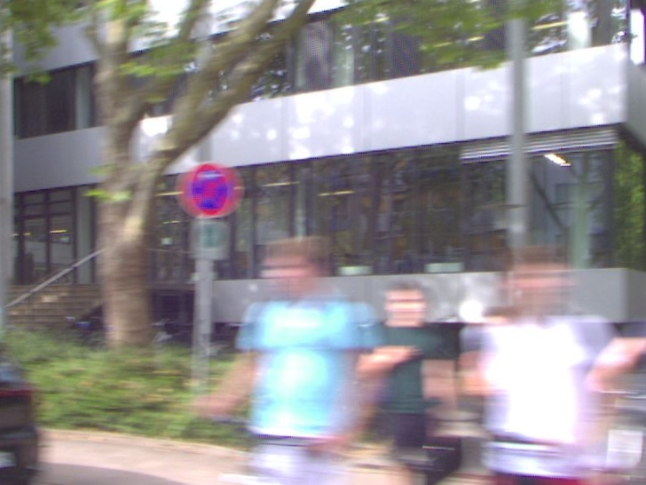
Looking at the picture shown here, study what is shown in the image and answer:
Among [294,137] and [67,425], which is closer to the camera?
[67,425]

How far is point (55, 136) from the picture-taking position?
93.7 feet

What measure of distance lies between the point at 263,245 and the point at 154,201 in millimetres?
15074

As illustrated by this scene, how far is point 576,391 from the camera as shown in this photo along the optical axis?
3824 mm

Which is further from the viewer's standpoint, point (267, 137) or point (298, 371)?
point (267, 137)

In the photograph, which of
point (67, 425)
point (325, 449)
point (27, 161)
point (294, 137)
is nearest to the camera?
point (325, 449)

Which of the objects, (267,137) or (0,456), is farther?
(267,137)

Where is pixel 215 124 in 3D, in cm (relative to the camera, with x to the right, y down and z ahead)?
(-137, -141, 1108)

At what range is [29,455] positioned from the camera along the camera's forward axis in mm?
6700

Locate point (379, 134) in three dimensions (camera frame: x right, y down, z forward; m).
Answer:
(1.42, -2.63, 22.81)

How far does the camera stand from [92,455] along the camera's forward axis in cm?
898

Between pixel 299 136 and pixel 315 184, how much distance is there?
1588 mm

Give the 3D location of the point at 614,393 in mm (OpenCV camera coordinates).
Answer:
(1261, 633, 3825)

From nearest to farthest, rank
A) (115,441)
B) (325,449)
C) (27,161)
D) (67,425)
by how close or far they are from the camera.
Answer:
(325,449), (115,441), (67,425), (27,161)

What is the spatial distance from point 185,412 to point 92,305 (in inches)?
473

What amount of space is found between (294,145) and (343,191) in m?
6.21

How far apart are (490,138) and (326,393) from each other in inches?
697

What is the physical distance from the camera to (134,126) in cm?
1132

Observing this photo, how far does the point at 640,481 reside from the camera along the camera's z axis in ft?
20.4

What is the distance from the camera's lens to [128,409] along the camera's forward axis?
10.1m

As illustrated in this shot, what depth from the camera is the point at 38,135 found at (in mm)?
29275

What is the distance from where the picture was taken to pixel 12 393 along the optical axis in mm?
6780

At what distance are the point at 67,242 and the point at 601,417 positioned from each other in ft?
95.7
